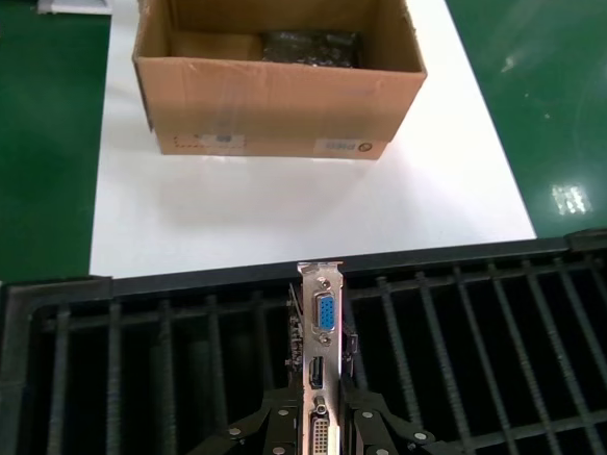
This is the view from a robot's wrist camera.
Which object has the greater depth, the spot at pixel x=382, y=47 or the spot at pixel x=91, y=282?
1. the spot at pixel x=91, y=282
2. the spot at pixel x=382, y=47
2. the spot at pixel x=382, y=47
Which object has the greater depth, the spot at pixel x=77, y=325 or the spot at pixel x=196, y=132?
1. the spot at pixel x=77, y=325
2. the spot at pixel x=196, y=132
2. the spot at pixel x=196, y=132
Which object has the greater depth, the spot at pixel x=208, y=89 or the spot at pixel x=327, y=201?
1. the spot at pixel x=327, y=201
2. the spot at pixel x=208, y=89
1. the spot at pixel x=327, y=201
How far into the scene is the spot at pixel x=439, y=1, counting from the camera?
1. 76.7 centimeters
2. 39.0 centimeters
1. 76.7 centimeters
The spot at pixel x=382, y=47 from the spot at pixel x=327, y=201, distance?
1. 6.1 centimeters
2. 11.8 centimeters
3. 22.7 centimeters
3. 22.7 centimeters
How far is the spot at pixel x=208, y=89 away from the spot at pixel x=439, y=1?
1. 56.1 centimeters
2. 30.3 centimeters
1. 56.1 centimeters
